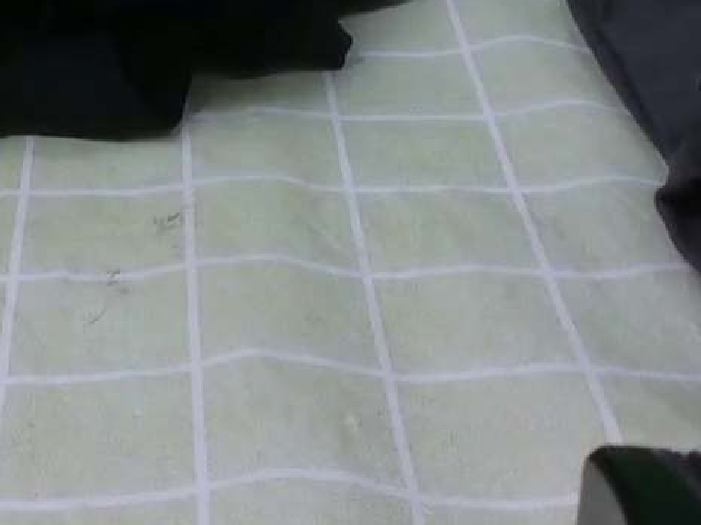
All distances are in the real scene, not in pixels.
Let me check the distance from the point at (x=28, y=198) to the point at (x=618, y=141). Answer: 17.9 centimetres
distance camera the point at (x=28, y=198) Answer: 38.4 centimetres
How far is the point at (x=9, y=256) from where the picture was taken? Answer: 36.3 centimetres
Give an estimate of the distance between the point at (x=391, y=307) and the point at (x=28, y=512). Answer: 11.2 centimetres
Which is the more faraway one, the point at (x=215, y=248) or the point at (x=618, y=141)? Answer: The point at (x=618, y=141)
Need depth of the point at (x=645, y=229) from the camera. Answer: 39.4 centimetres
